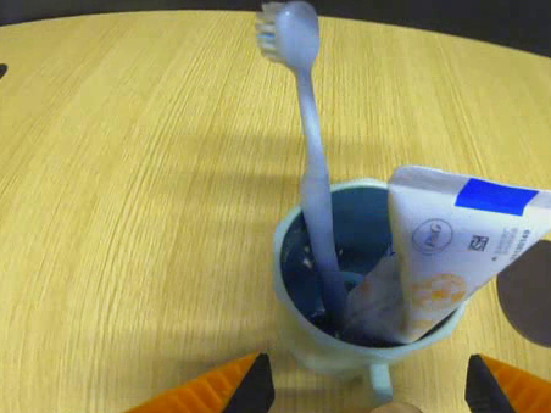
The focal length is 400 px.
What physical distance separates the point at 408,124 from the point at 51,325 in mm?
368

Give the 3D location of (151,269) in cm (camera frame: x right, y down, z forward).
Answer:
(-8.7, 4.9, 25.8)

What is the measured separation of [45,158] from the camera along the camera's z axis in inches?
12.38

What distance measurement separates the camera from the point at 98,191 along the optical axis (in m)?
0.294

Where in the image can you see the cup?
(311, 339)

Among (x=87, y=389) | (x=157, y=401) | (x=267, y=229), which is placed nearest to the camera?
(x=157, y=401)

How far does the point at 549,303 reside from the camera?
0.237 meters

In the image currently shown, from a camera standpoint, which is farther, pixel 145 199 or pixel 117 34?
pixel 117 34

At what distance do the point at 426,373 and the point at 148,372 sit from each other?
0.575 ft

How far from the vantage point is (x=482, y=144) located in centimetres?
34.5

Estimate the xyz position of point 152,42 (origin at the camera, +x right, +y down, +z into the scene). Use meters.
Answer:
(-0.162, -0.222, 0.427)

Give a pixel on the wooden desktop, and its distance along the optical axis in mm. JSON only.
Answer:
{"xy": [82, 232], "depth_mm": 273}

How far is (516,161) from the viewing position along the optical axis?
331 millimetres

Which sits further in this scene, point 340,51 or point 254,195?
point 340,51

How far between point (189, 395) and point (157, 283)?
14.4cm

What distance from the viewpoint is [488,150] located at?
0.340 metres

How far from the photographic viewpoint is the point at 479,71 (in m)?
0.414

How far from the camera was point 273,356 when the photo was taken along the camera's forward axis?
0.224m

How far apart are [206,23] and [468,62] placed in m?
0.343
